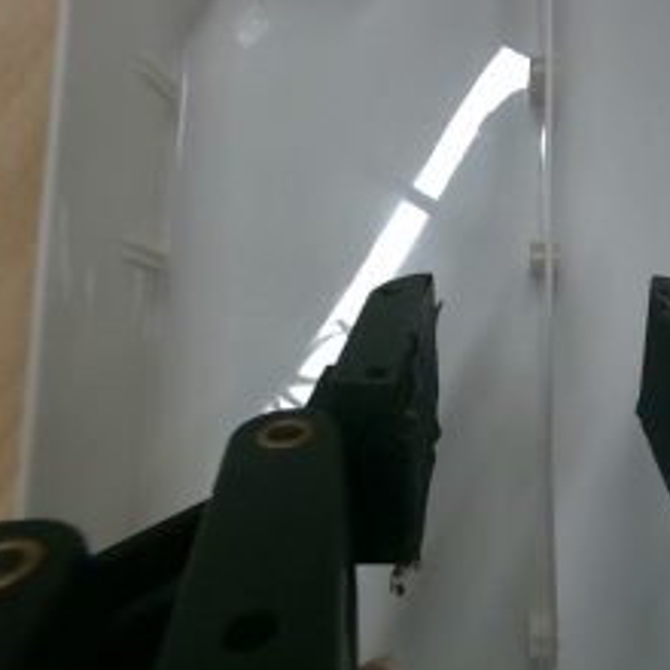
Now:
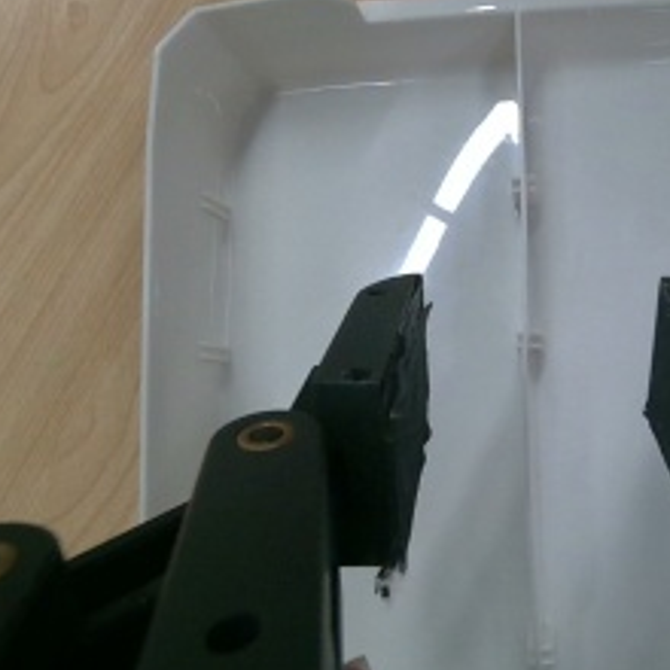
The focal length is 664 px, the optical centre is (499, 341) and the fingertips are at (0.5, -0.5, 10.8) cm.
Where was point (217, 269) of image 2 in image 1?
[158, 153]
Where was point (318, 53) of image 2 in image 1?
out of view
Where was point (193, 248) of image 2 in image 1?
[128, 123]
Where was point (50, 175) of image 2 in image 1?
out of view
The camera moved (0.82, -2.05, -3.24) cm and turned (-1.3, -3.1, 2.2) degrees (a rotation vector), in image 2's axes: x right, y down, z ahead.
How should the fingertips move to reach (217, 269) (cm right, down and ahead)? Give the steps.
Match in image 1: (158, 153)
Lens distortion: small
With the camera's turn undone = (158, 153) rotated by (1.3, 3.1, -2.2) degrees = (193, 154)
Disparity in y = 154 - 269 = -115 px
Pixels from centre = 154 - 341 = -187 px
Depth = (focal length × move down - pixels from centre × move ahead) / disparity = (664 × (-2.05) - (-187) × (-3.24)) / (-115) = (-1361.2 - 605.88) / (-115) = -1967.08 / (-115) = 17.1 cm
Right of the camera = (x - centre x) × depth / focal length = (217 - 499) × 17.1 / 664 = -7.3 cm
Down from the camera = (y - centre y) × depth / focal length = (269 - 341) × 17.1 / 664 = -1.9 cm
From the fingertips = (right, down, depth) - fingertips = (-7.3, -1.9, 17.1) - (0.5, -0.5, 10.8) = (-7.8, -1.4, 6.3) cm
Between the fingers? no
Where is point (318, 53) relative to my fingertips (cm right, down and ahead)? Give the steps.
Match in image 1: out of view, so can't triangulate
Depth by eye ≈ 17.5 cm
Right of the camera = (x - centre x) × depth / focal length = (318 - 499) × 17.5 / 664 = -4.8 cm
Down from the camera = (y - centre y) × depth / focal length = (53 - 341) × 17.5 / 664 = -7.6 cm
From the fingertips = (right, down, depth) - fingertips = (-4.8, -7.6, 17.5) - (0.5, -0.5, 10.8) = (-5.3, -7.1, 6.7) cm
Between the fingers? no
